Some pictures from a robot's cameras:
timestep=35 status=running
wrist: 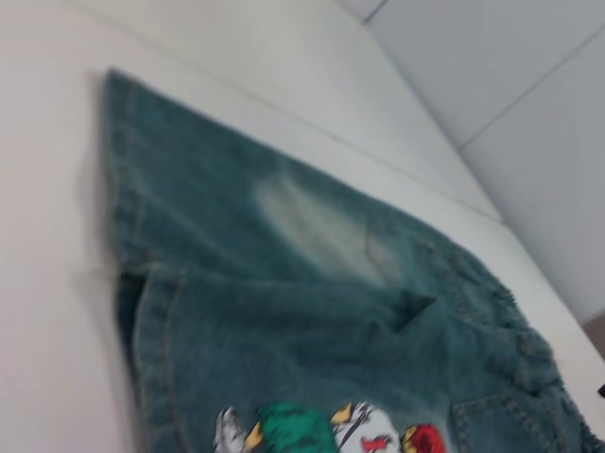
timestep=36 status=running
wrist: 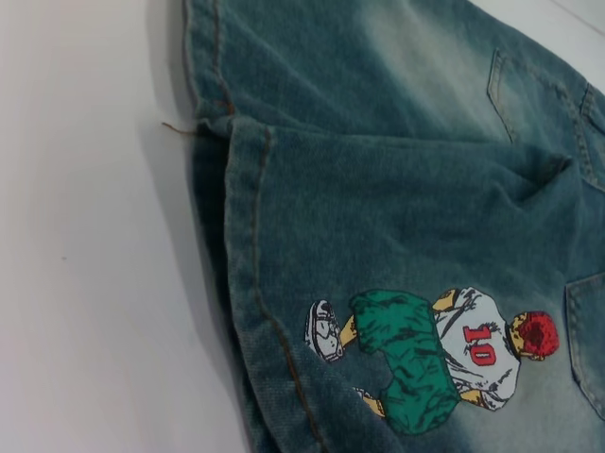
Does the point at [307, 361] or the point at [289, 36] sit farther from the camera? It would be the point at [289, 36].
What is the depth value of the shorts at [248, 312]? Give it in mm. Depth: 196 mm.
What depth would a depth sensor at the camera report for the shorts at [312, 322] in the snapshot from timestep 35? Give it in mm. About 335 mm from the camera.
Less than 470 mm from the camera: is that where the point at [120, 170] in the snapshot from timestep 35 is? yes
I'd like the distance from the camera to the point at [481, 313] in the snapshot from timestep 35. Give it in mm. The depth is 576 mm.
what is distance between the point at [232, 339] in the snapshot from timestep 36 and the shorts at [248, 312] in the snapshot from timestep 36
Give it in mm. approx 11 mm
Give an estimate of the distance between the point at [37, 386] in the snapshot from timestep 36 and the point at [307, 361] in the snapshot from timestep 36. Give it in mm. They're about 83 mm apart.
